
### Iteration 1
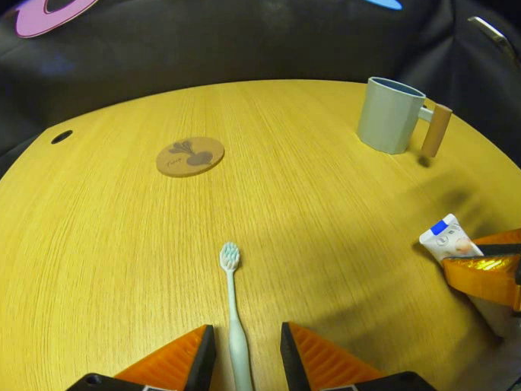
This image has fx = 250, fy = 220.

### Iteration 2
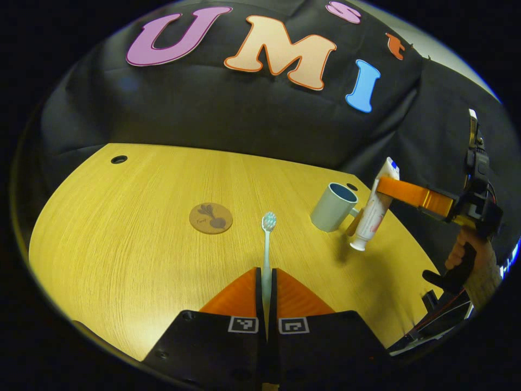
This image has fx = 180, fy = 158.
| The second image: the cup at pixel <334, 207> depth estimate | 12 inches |
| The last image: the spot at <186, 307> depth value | 6 inches |

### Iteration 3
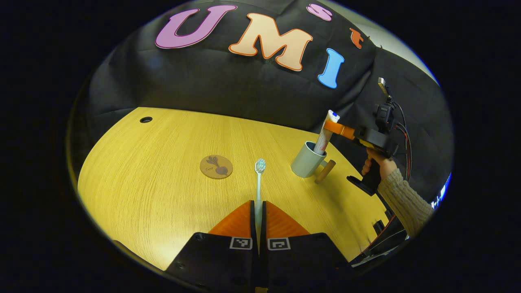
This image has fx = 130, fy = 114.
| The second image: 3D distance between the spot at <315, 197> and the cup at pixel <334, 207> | 6 inches |

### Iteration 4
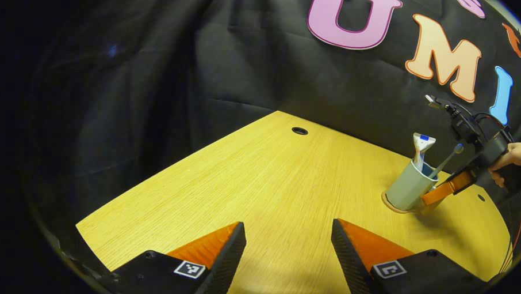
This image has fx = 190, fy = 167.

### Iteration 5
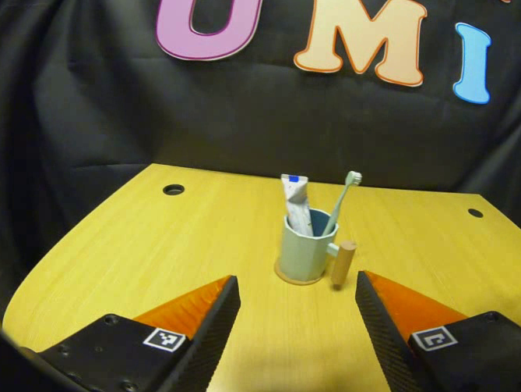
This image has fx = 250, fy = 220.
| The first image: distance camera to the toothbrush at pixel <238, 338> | 5 inches |
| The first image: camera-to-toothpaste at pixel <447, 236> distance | 6 inches |
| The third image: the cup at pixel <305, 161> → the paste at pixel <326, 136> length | 4 inches |
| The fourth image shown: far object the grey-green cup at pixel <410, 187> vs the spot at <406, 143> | the spot at <406, 143> |
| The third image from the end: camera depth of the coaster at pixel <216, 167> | 11 inches |
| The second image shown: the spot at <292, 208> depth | 16 inches |
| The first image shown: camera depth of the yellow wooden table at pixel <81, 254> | 6 inches |
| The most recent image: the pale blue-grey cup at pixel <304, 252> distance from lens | 12 inches |
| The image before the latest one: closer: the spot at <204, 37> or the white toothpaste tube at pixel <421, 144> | the white toothpaste tube at pixel <421, 144> |
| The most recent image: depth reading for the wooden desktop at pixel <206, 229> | 17 inches |
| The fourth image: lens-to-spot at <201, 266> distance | 3 inches |
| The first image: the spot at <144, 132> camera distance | 13 inches |
